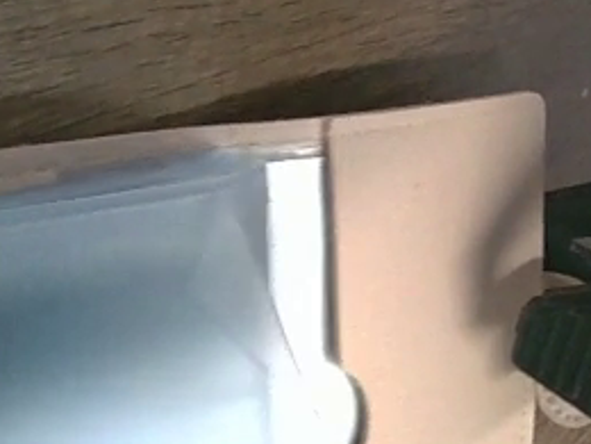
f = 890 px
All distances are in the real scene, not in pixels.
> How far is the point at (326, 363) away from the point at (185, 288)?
36 millimetres
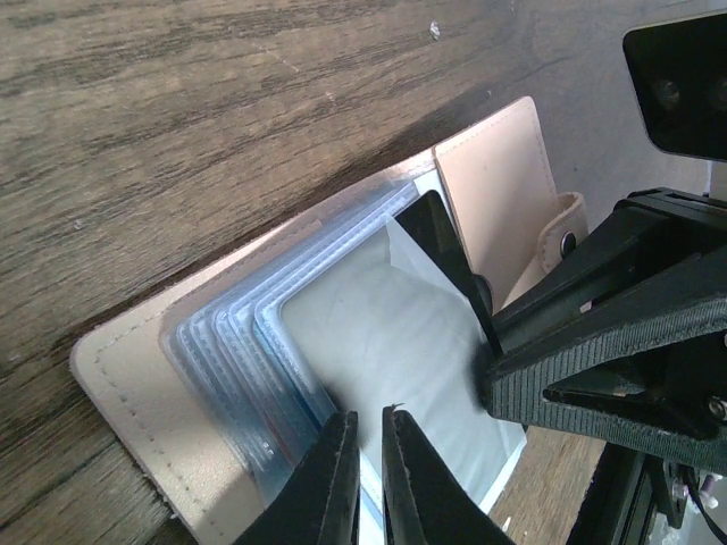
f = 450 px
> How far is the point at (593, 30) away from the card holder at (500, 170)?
164 millimetres
